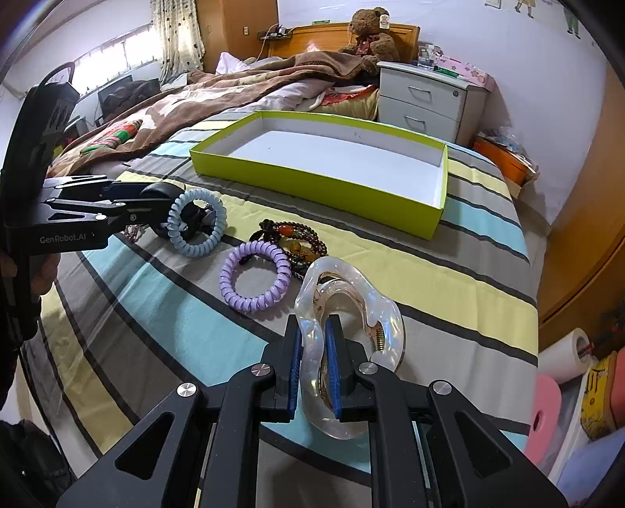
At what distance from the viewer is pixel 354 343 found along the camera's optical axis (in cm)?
9.1

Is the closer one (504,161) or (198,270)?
(198,270)

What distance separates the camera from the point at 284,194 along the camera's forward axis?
22.5 centimetres

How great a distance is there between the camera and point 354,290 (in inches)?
4.82

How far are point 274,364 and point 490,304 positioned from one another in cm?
15.8

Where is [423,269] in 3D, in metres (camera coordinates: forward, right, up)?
(0.164, 0.083, -0.005)

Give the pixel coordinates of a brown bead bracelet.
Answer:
[295,235]

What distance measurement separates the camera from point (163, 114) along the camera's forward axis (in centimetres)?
75.7

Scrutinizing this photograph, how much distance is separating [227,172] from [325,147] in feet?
0.420

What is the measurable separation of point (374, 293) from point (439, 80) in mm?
961

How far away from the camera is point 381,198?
6.86 inches

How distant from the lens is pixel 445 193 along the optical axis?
16.8 centimetres

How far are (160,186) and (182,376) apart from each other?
0.148m

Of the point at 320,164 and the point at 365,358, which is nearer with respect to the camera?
the point at 365,358

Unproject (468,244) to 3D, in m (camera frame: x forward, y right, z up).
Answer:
(0.177, 0.137, 0.016)

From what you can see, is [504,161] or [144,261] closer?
[144,261]

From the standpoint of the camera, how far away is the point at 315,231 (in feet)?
0.625

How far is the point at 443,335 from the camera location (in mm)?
131

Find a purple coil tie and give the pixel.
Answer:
(256, 276)
